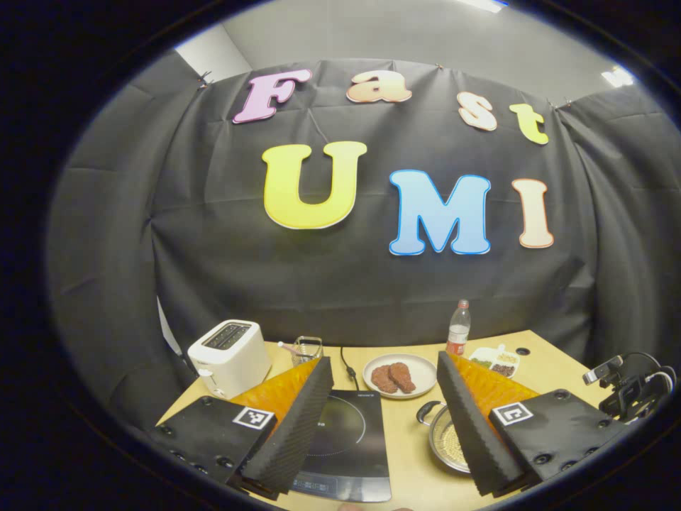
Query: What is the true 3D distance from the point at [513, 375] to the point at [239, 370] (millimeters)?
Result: 708 millimeters
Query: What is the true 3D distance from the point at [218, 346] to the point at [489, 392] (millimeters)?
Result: 543 millimeters
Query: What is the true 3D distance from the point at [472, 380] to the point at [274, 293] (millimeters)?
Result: 712 millimeters
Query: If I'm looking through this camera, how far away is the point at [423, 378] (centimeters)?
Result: 50.9 centimeters
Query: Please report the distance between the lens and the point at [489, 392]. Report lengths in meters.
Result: 0.074 meters
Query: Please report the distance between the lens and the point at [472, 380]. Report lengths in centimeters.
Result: 9.1 centimeters
